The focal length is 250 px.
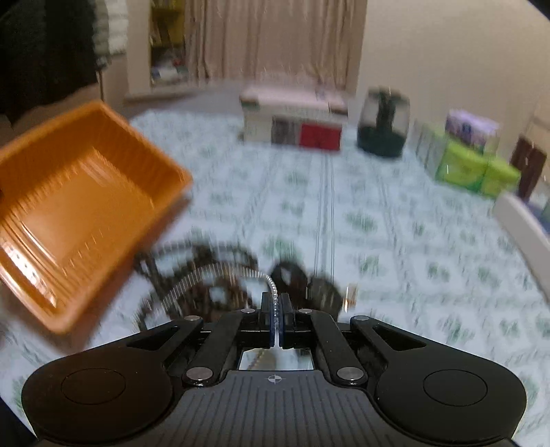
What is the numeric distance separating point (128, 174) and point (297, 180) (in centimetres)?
26.7

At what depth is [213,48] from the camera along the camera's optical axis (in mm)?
1654

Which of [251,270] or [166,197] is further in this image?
[166,197]

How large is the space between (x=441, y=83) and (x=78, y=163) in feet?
5.214

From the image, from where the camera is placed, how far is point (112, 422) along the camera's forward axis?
33mm

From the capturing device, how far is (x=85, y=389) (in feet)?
0.131

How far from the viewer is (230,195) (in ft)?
1.215

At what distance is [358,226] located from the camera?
1.096ft

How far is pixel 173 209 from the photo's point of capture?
335 millimetres

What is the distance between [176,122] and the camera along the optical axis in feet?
2.135

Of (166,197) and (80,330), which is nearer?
(80,330)

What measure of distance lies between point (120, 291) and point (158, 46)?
2.221 metres

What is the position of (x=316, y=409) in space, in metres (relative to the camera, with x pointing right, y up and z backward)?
(0.009, -0.036, -0.045)

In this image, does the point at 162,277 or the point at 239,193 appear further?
the point at 239,193

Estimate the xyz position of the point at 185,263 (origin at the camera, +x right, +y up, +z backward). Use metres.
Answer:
(-0.087, -0.025, -0.238)

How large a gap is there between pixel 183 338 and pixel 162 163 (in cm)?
29.9

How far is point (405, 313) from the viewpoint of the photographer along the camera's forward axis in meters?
0.225
